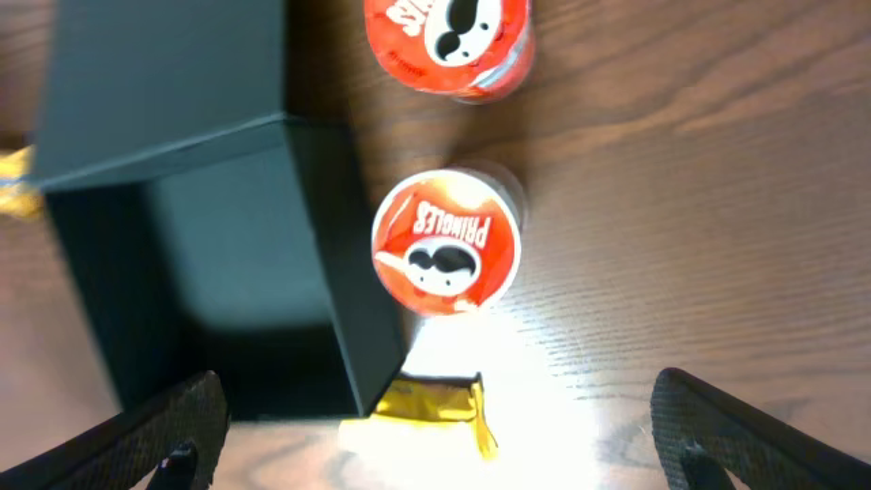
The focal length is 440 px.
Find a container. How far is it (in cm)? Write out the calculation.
Location: (449, 217)
Edge pixels: (372, 241), (519, 241)
Size in the image = 519 - 372 = 147 px
Actual size: about 7.0 cm
Depth = focal length * actual size / size in the image = 440 * 7.0 / 147 = 21.0 cm
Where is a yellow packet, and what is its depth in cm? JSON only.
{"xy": [428, 410], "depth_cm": 31.8}
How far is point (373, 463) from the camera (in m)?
0.369
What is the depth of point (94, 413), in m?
0.441
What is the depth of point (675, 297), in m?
0.279
